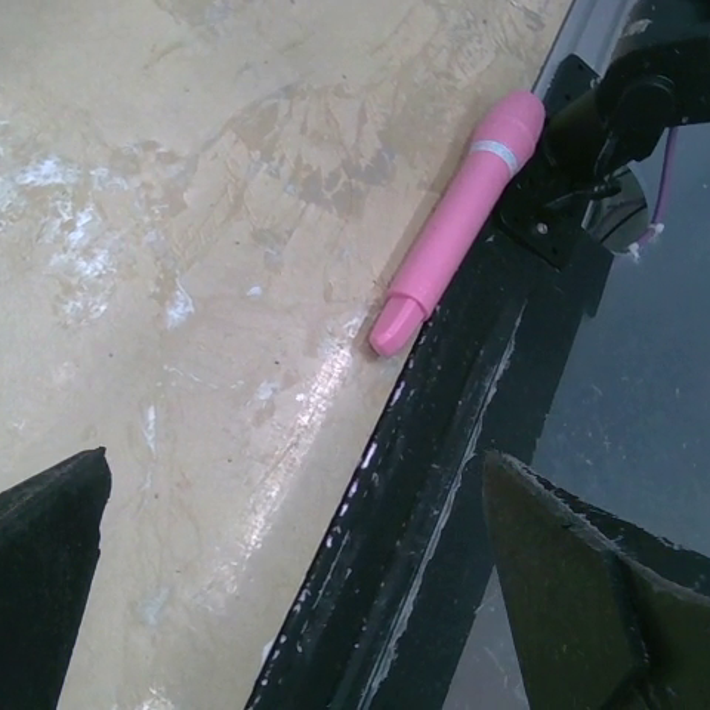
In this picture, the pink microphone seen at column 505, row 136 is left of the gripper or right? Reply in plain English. Hmm, right.
